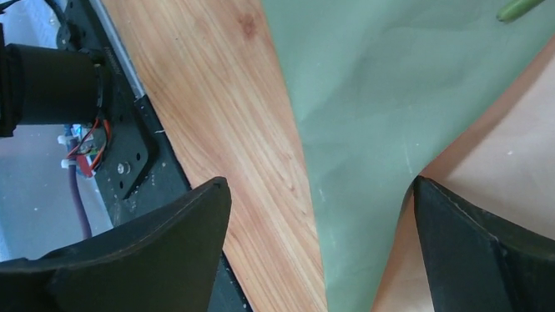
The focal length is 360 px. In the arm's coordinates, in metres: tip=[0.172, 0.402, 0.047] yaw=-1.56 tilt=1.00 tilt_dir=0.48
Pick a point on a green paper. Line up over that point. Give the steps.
Green paper: at (401, 55)
Spot straight below the gripper: (350, 178)
Error right in the picture ≈ 0.028 m
Error up in the picture ≈ 0.056 m
Picture right, in the arm's axes = (cos(yaw), sin(yaw)) = (cos(-1.56), sin(-1.56)) = (0.011, -1.000)
Picture up, in the arm's axes = (-sin(yaw), cos(yaw)) = (1.000, 0.011)
Move = error right × picture right + error up × picture up = 0.028 × (0.011, -1.000) + 0.056 × (1.000, 0.011) = (0.056, -0.027) m
Goal = tip + move = (0.172, 0.402) + (0.056, -0.027) = (0.228, 0.375) m
Length of the move = √(0.056² + (-0.027)²) = 0.062 m
Lined up to begin with (within 0.02 m)? 0.062 ≥ 0.02, so no
